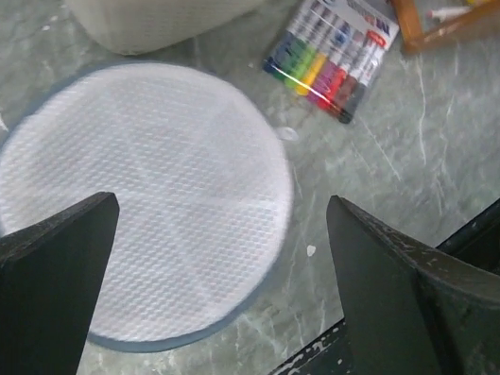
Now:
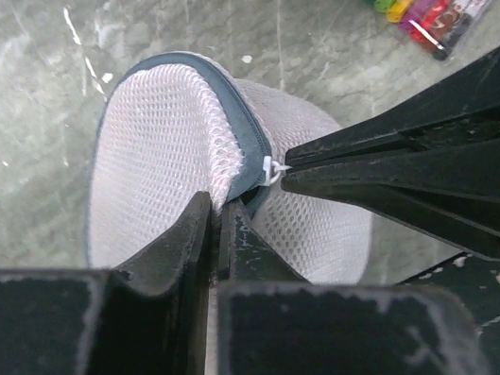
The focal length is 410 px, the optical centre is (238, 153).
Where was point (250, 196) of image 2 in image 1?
moved
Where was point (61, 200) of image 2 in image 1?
hidden
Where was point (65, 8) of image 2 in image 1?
out of view
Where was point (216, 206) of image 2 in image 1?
moved
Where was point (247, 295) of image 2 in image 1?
on the gripper
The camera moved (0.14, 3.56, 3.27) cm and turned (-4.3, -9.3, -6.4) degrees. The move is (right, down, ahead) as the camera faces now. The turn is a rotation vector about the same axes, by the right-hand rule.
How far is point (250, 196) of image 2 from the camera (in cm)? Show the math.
Match in image 1: it moved, so can't triangulate
Depth ≈ 14.6 cm
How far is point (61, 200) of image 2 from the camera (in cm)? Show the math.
Match in image 1: hidden, so can't triangulate
Depth ≈ 32.4 cm
